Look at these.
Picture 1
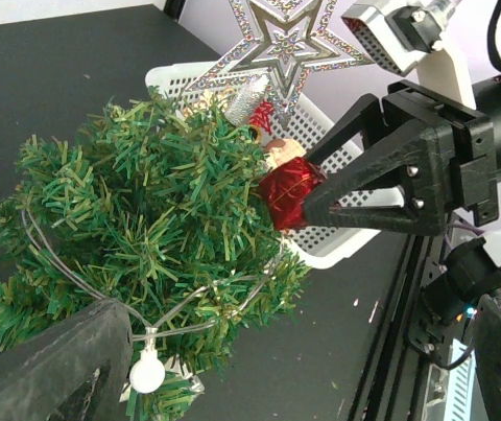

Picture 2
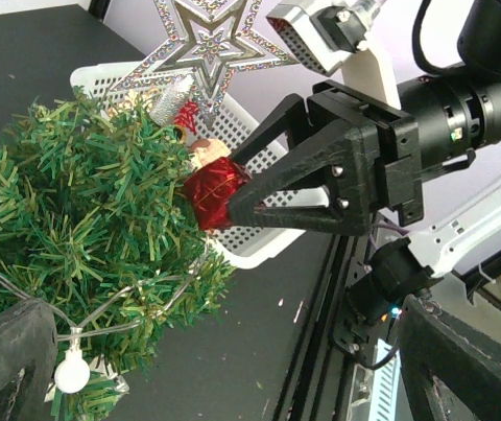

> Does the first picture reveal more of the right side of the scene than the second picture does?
no
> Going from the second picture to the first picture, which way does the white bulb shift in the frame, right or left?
right
